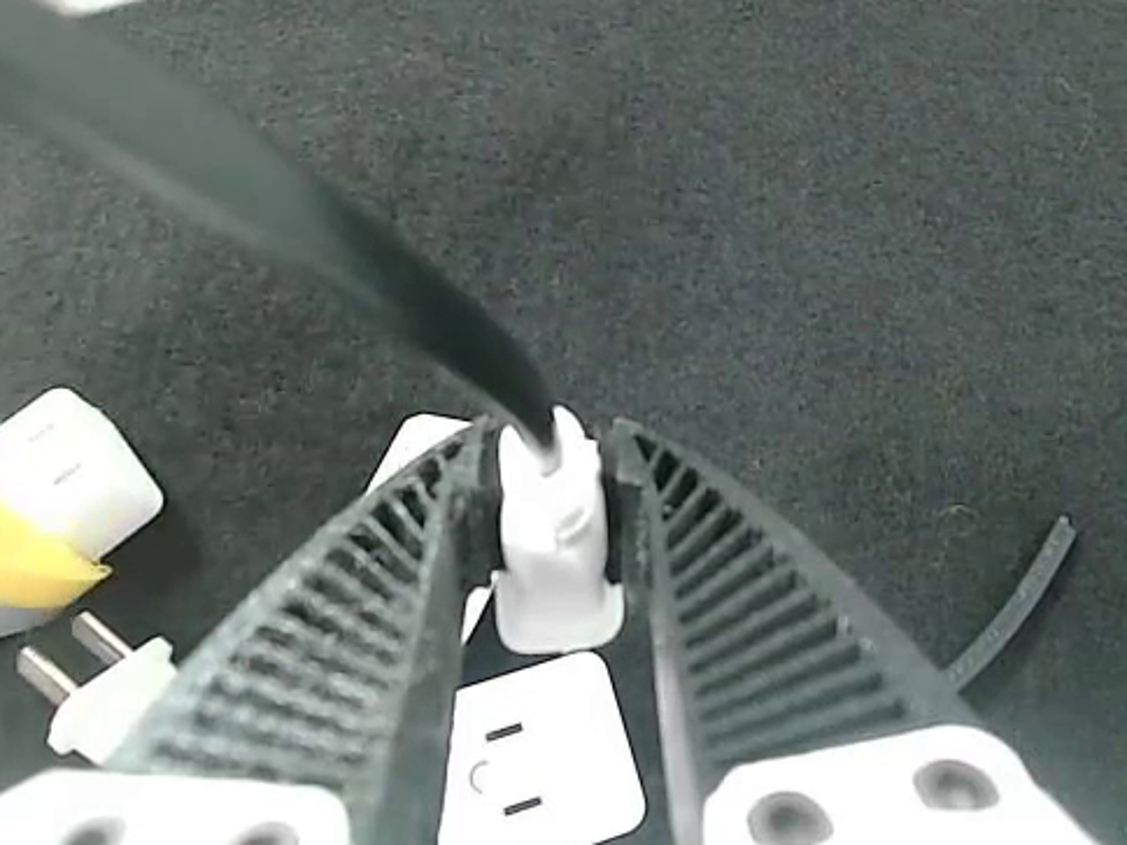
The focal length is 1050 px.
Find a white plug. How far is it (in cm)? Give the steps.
Pixel: (555, 599)
Edge pixels: (501, 530), (606, 530)
Apparent size = 606 - 501 = 105 px
True size ~ 1.2 cm
Depth = focal length * true size / apparent size = 1050 * 1.2 / 105 = 12.0 cm
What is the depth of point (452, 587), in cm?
10.8
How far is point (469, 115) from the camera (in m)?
0.260
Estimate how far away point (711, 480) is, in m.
0.116
